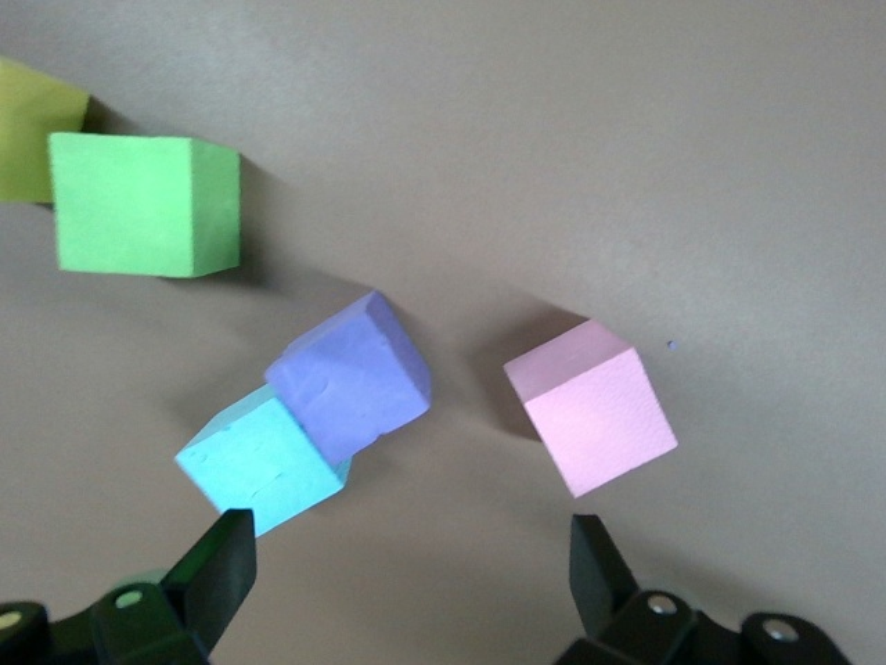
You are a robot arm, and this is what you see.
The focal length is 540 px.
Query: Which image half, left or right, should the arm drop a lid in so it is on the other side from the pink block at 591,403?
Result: left
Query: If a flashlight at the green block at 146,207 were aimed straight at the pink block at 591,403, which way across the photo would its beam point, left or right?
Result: right
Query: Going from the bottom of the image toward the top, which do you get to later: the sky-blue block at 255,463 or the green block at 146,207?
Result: the green block
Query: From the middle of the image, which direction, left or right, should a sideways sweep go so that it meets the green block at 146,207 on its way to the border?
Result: left
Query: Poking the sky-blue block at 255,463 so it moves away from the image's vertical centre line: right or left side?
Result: right
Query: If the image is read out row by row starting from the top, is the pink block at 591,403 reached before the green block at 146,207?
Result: no
